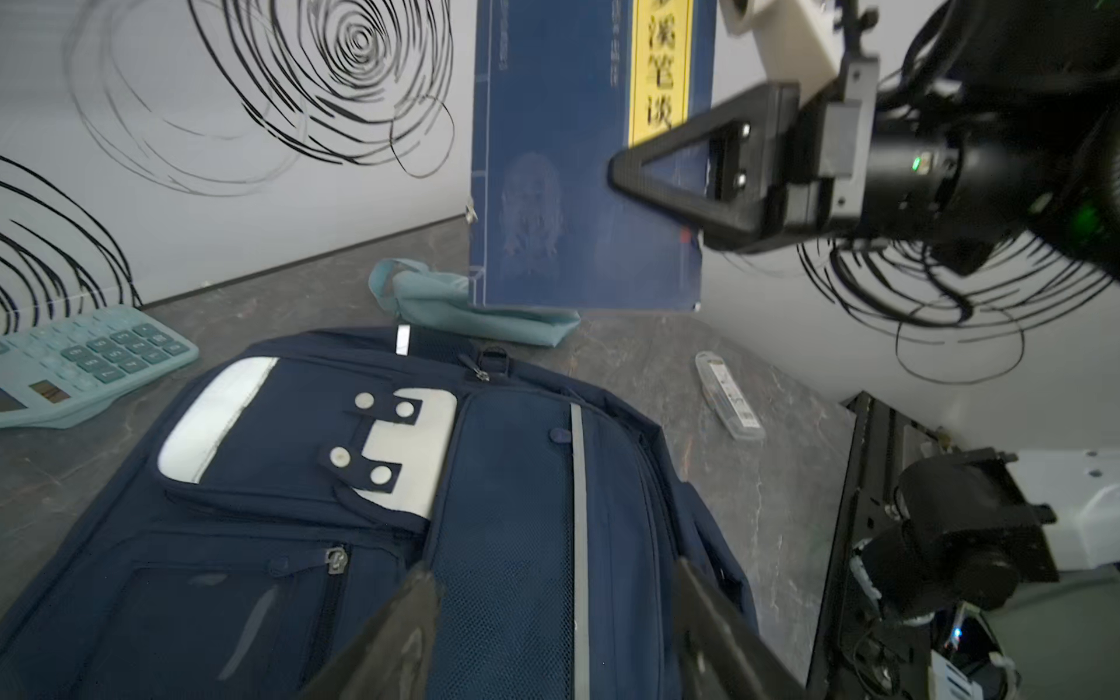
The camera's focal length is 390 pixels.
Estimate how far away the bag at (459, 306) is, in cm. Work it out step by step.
Actual span ≈ 24.7 cm
Opposite edges: (370, 278), (561, 339)
Apparent span = sqrt((561 - 370)^2 + (339 - 278)^2) = 201 px
Distance = focal length * actual span / apparent span = 390 * 24.7 / 201 = 47.9 cm
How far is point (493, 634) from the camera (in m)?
0.24
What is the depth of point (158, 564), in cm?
22.6
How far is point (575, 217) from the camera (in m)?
0.21
